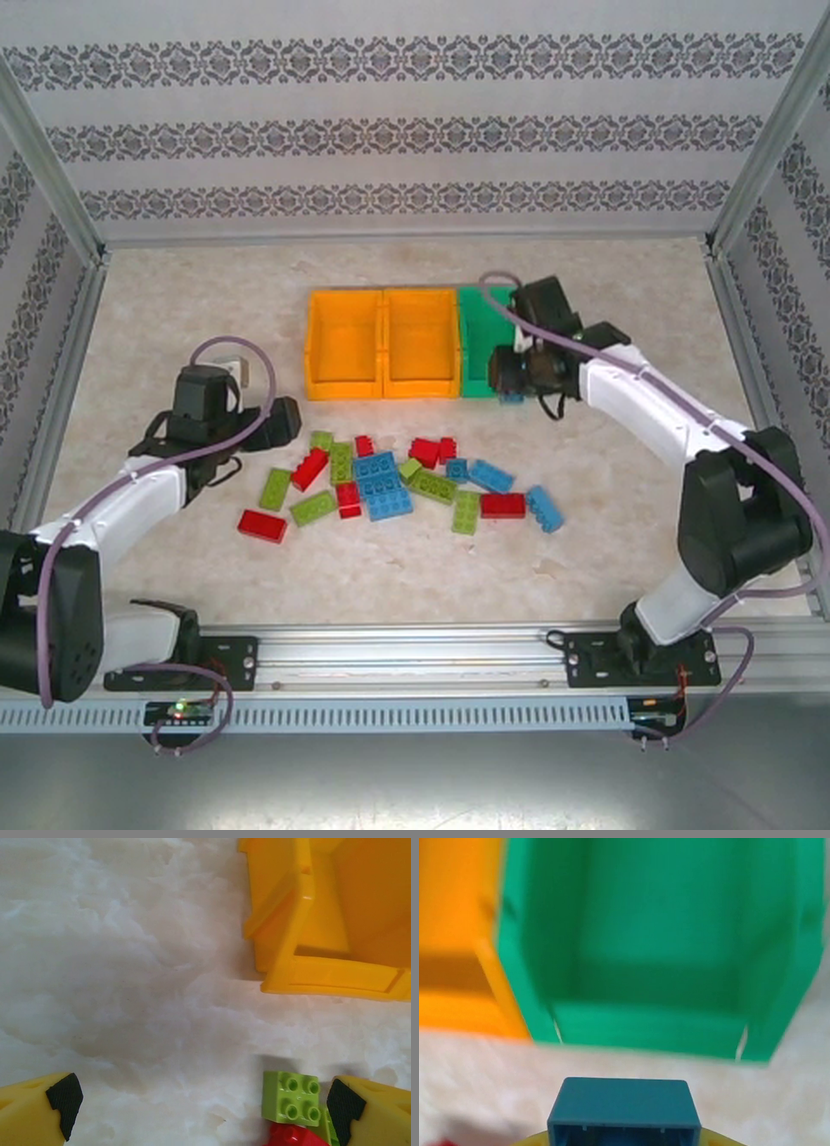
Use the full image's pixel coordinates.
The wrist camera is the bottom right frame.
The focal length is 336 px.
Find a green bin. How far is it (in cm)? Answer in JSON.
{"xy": [647, 1027], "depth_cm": 16.1}
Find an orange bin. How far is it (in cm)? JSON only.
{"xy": [426, 1005], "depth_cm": 18.0}
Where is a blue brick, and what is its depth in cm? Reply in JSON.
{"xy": [624, 1143], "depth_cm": 7.2}
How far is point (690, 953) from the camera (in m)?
0.197
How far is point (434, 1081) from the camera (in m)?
0.225
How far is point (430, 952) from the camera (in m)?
0.225
